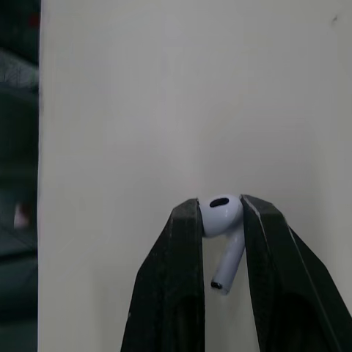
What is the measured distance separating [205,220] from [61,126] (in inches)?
2.82

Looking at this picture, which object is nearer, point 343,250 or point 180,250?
point 180,250

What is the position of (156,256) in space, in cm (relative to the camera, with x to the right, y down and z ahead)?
(-0.5, 2.0, 7.1)

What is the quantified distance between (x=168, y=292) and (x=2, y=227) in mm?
973

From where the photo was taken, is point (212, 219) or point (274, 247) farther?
point (212, 219)

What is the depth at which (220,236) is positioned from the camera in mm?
104

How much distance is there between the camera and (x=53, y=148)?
119 mm

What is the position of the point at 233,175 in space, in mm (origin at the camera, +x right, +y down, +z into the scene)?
(22, 0, 107)

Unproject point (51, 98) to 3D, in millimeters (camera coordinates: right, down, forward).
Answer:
(-51, -32, 121)

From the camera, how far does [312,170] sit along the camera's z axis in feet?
0.35

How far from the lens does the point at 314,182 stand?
4.17 inches

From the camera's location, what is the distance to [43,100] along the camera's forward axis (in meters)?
0.12

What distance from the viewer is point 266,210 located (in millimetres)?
81

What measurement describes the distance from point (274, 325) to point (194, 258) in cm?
2.3

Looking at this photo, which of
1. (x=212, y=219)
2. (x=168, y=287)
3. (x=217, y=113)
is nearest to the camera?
(x=168, y=287)

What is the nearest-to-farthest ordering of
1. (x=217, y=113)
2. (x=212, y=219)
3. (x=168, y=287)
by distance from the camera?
(x=168, y=287) → (x=212, y=219) → (x=217, y=113)

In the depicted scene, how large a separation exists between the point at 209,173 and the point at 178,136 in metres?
0.02

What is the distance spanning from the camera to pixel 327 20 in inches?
4.42

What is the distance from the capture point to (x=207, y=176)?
108 mm

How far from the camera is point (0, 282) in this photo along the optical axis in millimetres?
851

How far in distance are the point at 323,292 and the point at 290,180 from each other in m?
0.06

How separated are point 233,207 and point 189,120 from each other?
0.131 feet

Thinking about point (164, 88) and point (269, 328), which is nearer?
point (269, 328)
